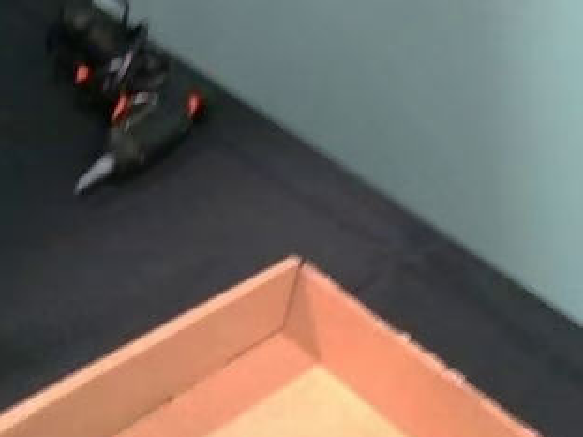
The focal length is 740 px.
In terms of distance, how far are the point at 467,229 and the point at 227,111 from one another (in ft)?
1.16

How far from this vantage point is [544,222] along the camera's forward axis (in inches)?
27.00

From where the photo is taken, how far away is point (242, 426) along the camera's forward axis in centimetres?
28.5

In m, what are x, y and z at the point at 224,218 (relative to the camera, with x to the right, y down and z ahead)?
(-0.036, 0.000, 0.391)

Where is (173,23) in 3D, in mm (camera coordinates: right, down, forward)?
(-155, -253, 963)

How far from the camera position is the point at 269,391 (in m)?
0.30

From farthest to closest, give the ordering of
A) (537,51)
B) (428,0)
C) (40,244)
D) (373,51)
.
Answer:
(373,51) > (428,0) > (537,51) > (40,244)

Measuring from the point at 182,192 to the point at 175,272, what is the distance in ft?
0.21

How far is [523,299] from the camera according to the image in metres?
0.39

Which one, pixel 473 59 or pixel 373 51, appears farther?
pixel 373 51

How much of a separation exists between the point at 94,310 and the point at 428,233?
191 mm

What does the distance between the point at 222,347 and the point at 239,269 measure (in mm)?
70

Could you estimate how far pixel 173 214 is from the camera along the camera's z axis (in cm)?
38.5

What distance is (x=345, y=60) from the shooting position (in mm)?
784

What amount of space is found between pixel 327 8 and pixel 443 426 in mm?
576

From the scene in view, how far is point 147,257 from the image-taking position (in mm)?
354

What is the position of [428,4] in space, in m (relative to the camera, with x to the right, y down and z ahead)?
(0.123, -0.194, 0.698)

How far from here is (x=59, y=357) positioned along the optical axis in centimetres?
29.4

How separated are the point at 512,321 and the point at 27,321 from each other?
0.760ft

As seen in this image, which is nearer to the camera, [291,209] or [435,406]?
[435,406]

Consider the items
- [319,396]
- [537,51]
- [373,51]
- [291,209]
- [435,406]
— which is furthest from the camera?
[373,51]

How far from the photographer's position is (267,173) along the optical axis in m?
0.43

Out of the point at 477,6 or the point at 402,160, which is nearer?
the point at 477,6
